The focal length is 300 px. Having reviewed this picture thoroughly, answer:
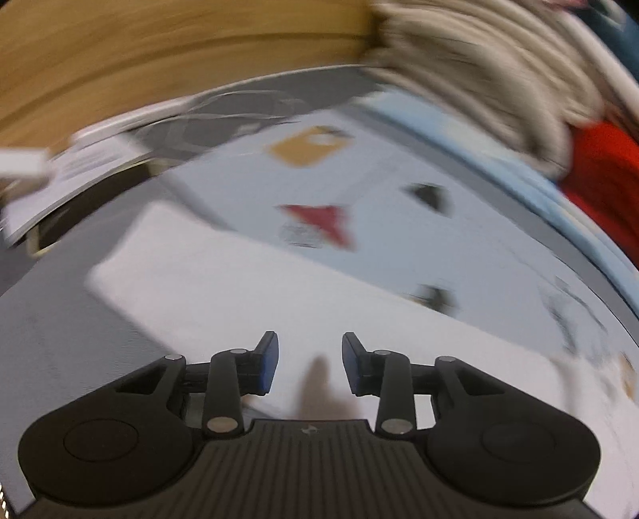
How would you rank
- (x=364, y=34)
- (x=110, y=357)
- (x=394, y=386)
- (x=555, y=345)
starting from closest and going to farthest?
(x=394, y=386), (x=110, y=357), (x=555, y=345), (x=364, y=34)

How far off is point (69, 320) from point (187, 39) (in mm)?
457

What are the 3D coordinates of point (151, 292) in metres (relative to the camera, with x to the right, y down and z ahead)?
(-0.136, 0.021, 0.224)

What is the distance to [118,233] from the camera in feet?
0.831

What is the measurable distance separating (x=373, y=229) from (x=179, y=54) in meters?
0.432

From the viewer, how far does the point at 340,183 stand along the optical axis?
1.157 feet

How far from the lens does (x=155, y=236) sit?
0.259m

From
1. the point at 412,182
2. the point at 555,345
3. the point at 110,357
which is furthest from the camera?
the point at 412,182

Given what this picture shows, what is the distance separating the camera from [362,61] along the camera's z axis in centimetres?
68.8

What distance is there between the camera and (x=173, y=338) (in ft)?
0.675

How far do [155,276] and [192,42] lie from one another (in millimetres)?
417

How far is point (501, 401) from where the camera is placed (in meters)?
0.062

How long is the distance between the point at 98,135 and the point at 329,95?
1.429 feet

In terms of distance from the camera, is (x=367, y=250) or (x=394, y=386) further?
(x=367, y=250)

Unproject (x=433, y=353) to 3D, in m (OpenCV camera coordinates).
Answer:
(0.105, 0.075, 0.236)

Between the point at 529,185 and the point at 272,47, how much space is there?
0.594m

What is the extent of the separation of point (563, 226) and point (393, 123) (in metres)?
0.392

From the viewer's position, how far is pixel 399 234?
1.041ft

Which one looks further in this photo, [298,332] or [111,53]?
[111,53]

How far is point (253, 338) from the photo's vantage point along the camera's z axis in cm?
21.8

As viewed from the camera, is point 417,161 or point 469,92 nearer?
point 417,161

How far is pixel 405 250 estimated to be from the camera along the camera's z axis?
303 mm

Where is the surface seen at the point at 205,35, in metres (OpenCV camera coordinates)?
(-0.184, -0.401, 0.374)
